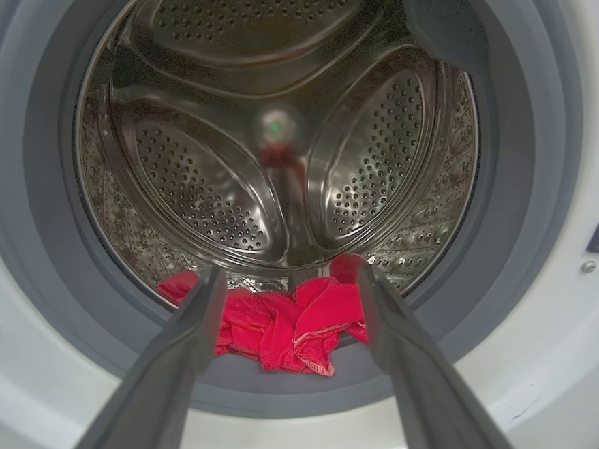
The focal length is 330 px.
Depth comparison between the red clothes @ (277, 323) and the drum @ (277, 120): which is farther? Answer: the drum
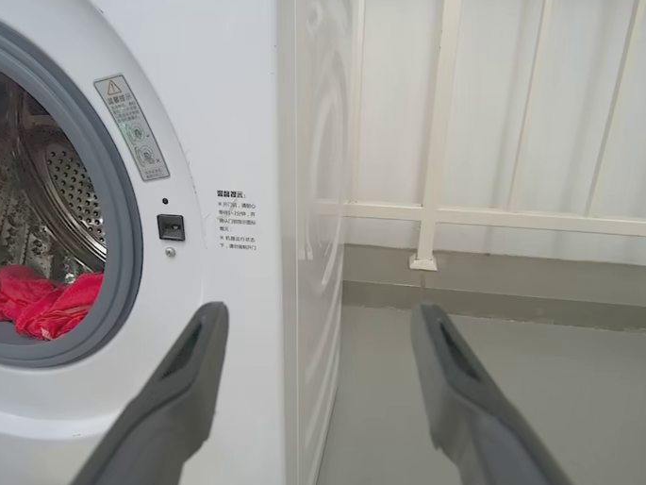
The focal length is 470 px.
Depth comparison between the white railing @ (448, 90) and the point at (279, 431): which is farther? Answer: the white railing @ (448, 90)
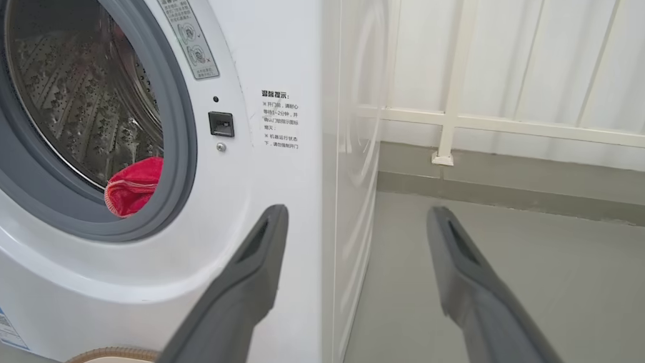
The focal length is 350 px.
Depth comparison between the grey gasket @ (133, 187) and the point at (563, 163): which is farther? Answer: the point at (563, 163)
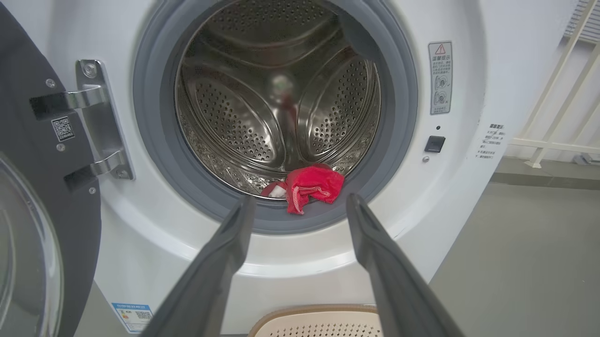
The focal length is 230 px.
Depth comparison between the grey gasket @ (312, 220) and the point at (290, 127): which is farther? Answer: the point at (290, 127)
